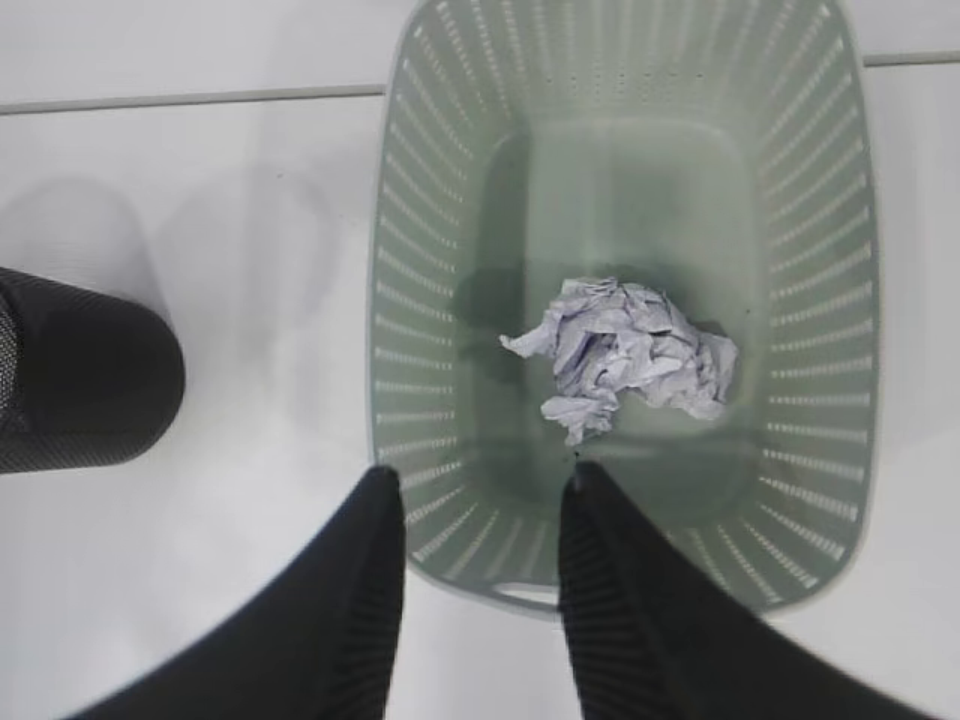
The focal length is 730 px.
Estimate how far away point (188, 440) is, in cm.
34.2
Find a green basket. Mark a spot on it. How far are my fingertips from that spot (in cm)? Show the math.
Where the fingertips would meet: pixel (476, 486), depth ≈ 12.1 cm
Green basket: pixel (452, 300), depth ≈ 32.0 cm
Forward = object depth − fingertip depth = 32.0 − 12.1 = 19.9 cm
Right of the fingertips ≈ -1.2 cm
Down from the fingertips ≈ -3.9 cm
Straight-line distance = √(forward² + right² + down²) = √(19.9² + (-1.2)² + (-3.9)²) = 20.3 cm
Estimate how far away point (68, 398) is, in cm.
26.8
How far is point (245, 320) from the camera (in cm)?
34.4
